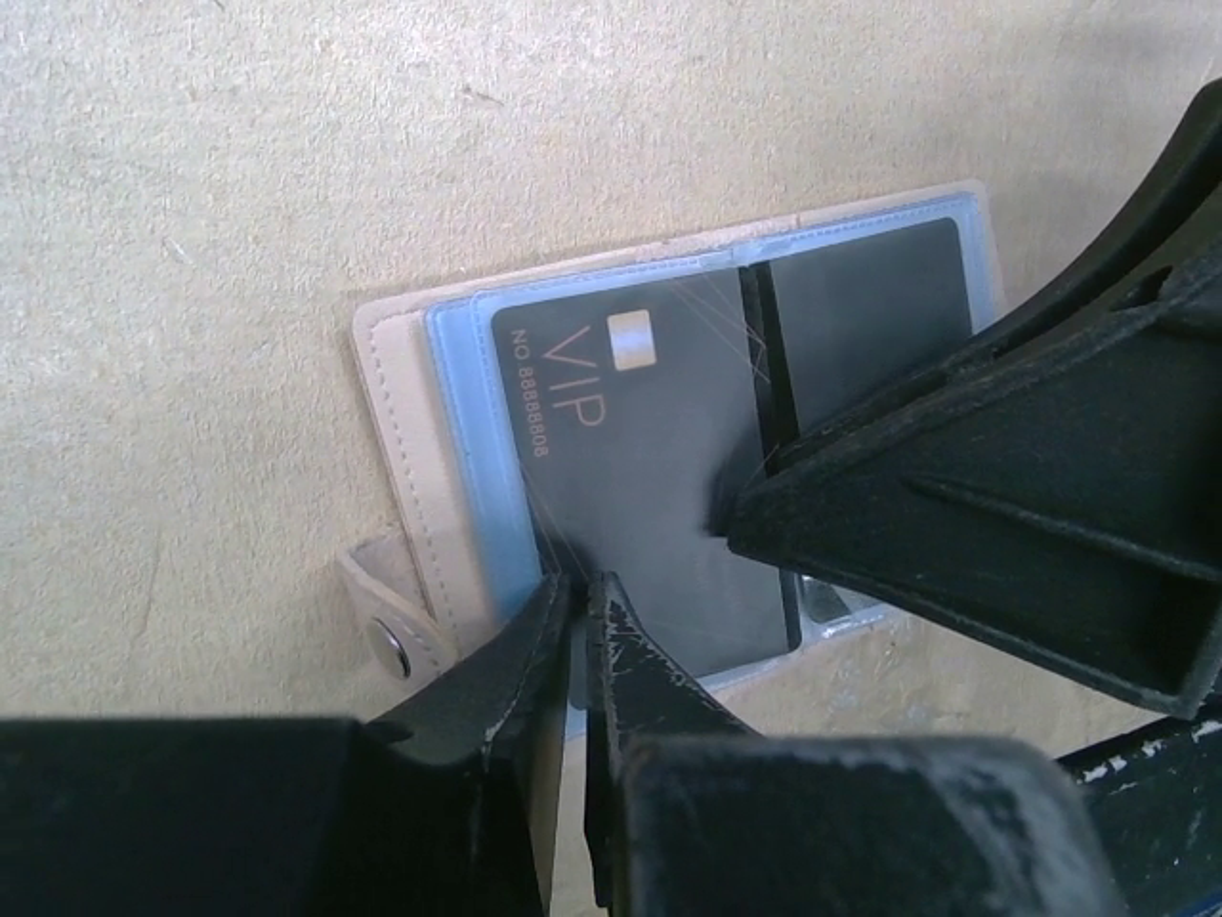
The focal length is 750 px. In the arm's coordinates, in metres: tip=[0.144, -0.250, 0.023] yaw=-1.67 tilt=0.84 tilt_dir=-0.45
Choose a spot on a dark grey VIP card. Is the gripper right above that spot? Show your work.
Dark grey VIP card: pixel (631, 459)
Going straight down, the gripper lands at: (562, 579)
Offset right in the image ≈ 0.014 m
Offset up in the image ≈ 0.025 m
Image right, in the arm's axes = (cos(yaw), sin(yaw)) = (cos(-1.67), sin(-1.67)) = (-0.099, -0.995)
Image up, in the arm's axes = (-sin(yaw), cos(yaw)) = (0.995, -0.099)
Move = offset right × image right + offset up × image up = 0.014 × (-0.099, -0.995) + 0.025 × (0.995, -0.099) = (0.023, -0.016) m
Goal = tip + move = (0.144, -0.250) + (0.023, -0.016) = (0.167, -0.266) m
Length of the move = √(0.023² + (-0.016)²) = 0.028 m
Lined up (within 0.02 m)? 0.028 ≥ 0.02, so no
